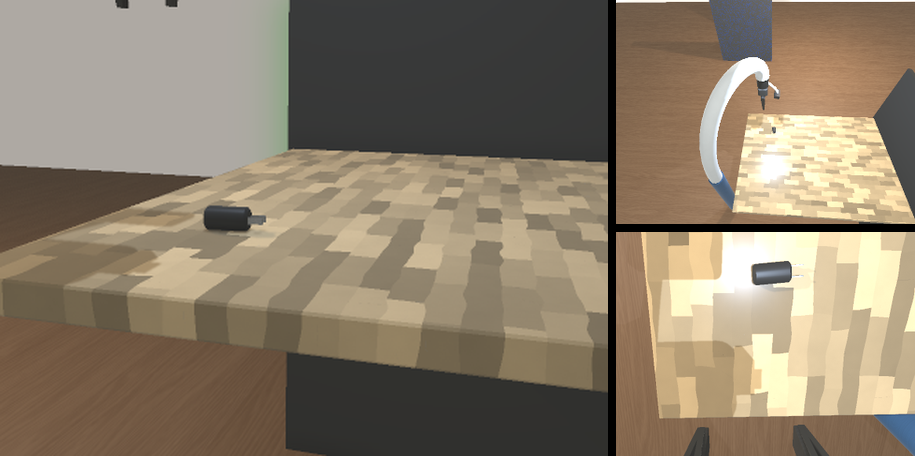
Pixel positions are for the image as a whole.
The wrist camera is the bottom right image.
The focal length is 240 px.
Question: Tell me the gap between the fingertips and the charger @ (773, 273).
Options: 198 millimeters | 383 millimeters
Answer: 198 millimeters

